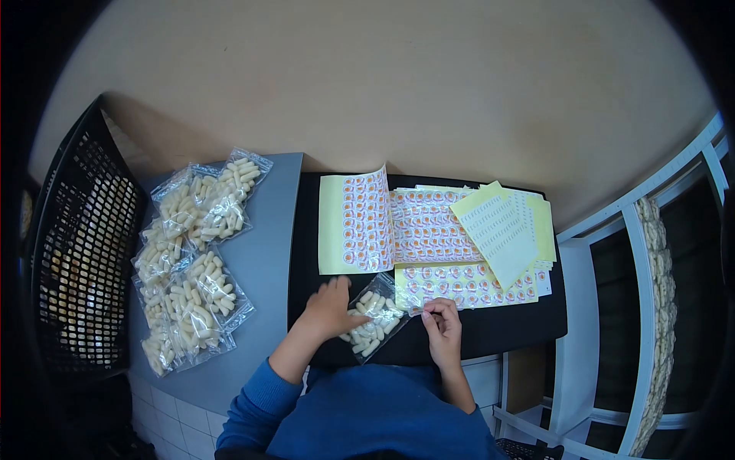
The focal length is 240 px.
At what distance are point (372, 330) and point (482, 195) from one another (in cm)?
36.7

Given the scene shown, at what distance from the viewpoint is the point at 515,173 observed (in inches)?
21.48

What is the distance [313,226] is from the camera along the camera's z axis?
1.423 ft

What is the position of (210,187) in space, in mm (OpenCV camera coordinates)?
(-333, -107, 364)

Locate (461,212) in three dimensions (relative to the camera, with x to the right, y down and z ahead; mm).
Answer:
(167, -59, 462)

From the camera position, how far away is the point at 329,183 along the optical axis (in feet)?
1.57

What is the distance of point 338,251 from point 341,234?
33mm

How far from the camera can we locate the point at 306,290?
38.0 cm

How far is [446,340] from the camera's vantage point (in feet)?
1.05

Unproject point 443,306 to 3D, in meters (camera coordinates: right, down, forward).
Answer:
(0.099, 0.101, 0.352)

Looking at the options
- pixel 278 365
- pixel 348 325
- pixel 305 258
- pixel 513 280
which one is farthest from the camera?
pixel 513 280

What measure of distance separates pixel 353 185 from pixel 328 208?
0.239ft

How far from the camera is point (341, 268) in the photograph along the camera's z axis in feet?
1.39

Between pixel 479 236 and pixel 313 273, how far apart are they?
33.3cm

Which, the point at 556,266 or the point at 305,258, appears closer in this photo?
the point at 305,258

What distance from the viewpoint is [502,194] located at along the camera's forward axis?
1.622 feet

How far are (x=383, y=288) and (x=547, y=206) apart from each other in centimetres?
48.4

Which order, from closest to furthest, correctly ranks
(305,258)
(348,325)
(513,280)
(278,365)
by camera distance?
(278,365)
(348,325)
(305,258)
(513,280)

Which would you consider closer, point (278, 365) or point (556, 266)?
point (278, 365)

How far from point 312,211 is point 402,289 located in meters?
0.22

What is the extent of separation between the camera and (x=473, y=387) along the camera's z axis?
3.727ft

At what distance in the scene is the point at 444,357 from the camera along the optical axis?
314 mm

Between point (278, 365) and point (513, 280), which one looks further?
point (513, 280)
